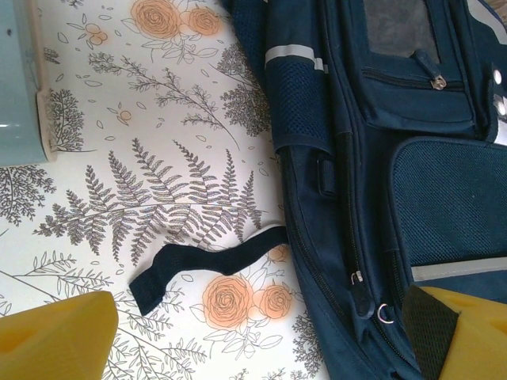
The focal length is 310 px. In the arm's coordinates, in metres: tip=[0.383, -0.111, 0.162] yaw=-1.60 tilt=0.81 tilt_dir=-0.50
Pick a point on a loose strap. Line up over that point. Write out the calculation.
Loose strap: pixel (198, 265)
Spot straight below the gripper: (176, 284)
Offset right in the picture ≈ 0.008 m
Offset up in the picture ≈ 0.013 m
Picture right, in the arm's axes = (cos(yaw), sin(yaw)) = (cos(-1.60), sin(-1.60)) = (-0.029, -1.000)
Picture up, in the arm's axes = (-sin(yaw), cos(yaw)) = (1.000, -0.029)
Move = offset right × picture right + offset up × picture up = 0.008 × (-0.029, -1.000) + 0.013 × (1.000, -0.029) = (0.013, -0.008) m
New position = tip + move = (0.383, -0.111) + (0.013, -0.008) = (0.396, -0.119) m
Distance to move = √(0.013² + (-0.008)²) = 0.015 m
Already lined up (within 0.02 m)? 0.015 < 0.02, so yes
